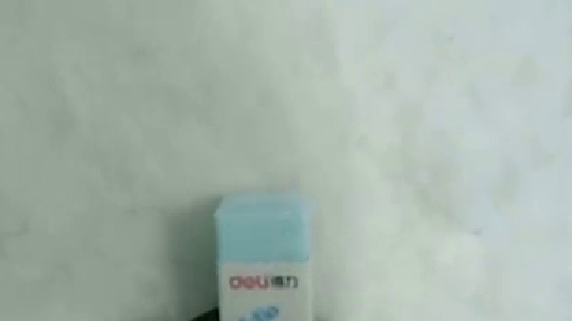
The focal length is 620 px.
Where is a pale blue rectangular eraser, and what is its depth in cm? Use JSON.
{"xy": [264, 227], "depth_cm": 10.7}
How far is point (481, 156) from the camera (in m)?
0.119
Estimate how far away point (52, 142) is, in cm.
11.7
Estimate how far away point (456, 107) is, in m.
0.116
